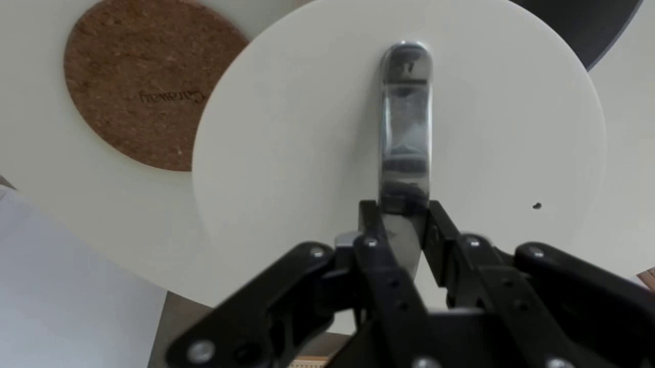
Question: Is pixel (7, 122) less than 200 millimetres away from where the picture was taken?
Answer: Nope.

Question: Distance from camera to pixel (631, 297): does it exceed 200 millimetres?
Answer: Nope.

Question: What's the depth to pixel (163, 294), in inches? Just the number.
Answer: 58.8

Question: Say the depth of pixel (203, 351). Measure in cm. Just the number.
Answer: 8.1

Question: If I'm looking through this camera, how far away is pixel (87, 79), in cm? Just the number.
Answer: 34.7

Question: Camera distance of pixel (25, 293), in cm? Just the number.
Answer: 106.0

